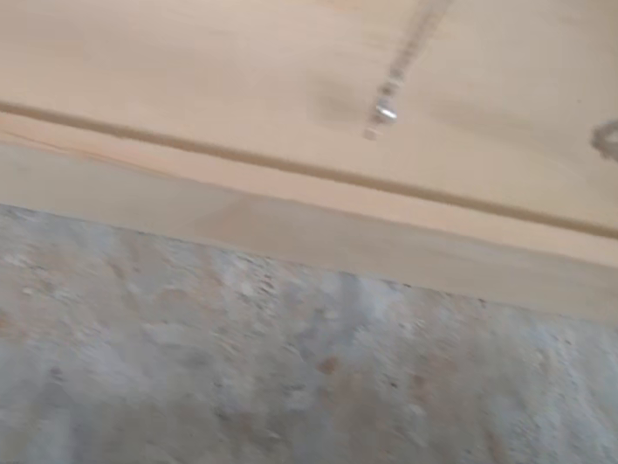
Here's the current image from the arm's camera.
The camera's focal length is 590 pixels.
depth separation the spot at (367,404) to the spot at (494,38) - 5.9 cm
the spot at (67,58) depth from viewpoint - 17.9 cm
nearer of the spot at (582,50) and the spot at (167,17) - the spot at (167,17)
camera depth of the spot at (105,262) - 16.1 cm
